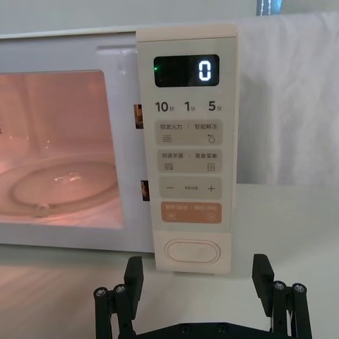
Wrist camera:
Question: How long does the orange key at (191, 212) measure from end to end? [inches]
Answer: 2.3 in

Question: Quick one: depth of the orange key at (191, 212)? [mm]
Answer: 272 mm

